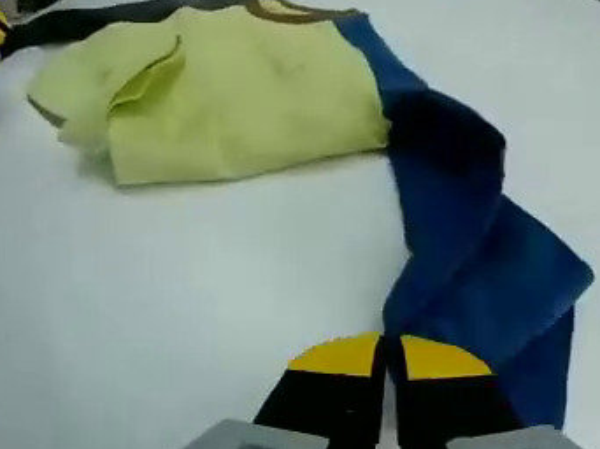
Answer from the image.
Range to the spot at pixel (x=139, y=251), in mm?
The depth is 213 millimeters.
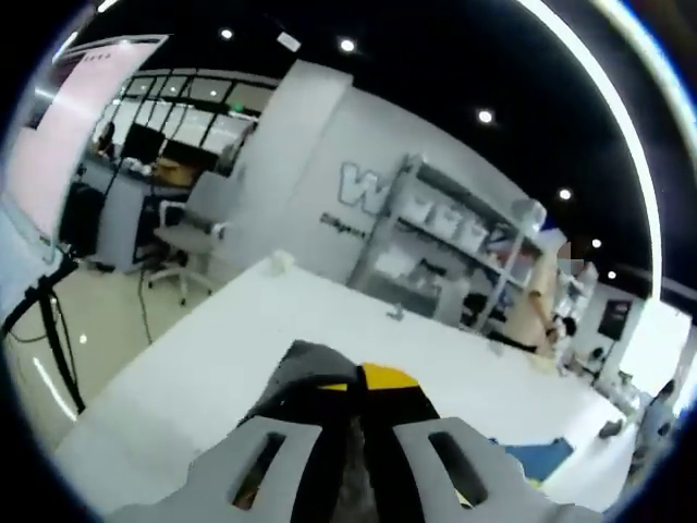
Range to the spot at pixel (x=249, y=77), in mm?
The depth is 2399 millimeters.
